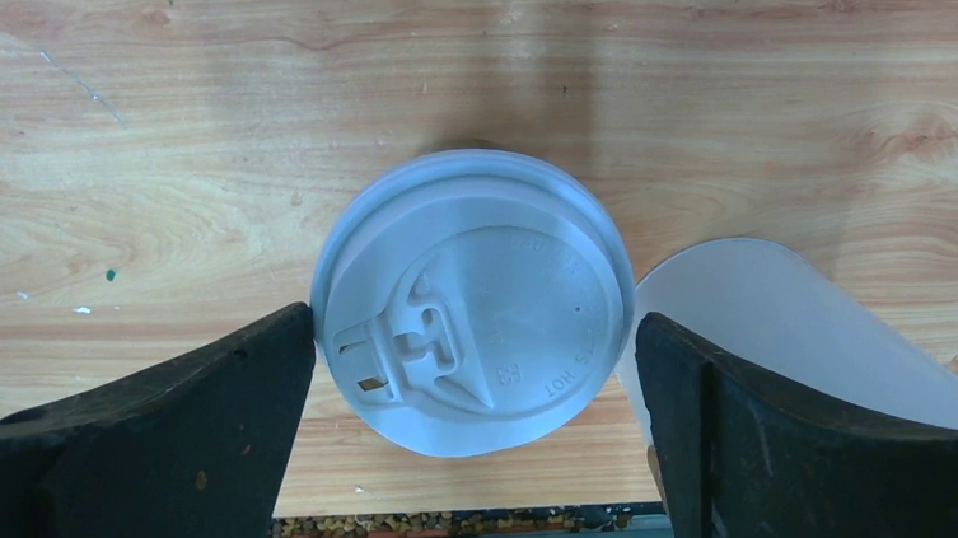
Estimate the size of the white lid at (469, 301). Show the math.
Real size ≈ 8.2 cm
Opposite edges: (329, 369), (616, 231)
Apparent size = √((616 − 329)² + (369 − 231)²) = 318 px
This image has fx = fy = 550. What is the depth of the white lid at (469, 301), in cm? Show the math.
Distance = focal length × real size ÷ apparent size = 550 × 8.2 ÷ 318 = 14.2 cm
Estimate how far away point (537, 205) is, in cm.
12.9
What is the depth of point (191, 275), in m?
0.248
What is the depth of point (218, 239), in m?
0.241
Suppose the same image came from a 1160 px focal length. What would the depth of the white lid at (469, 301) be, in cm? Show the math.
Distance = focal length × real size ÷ apparent size = 1160 × 8.2 ÷ 318 = 29.9 cm
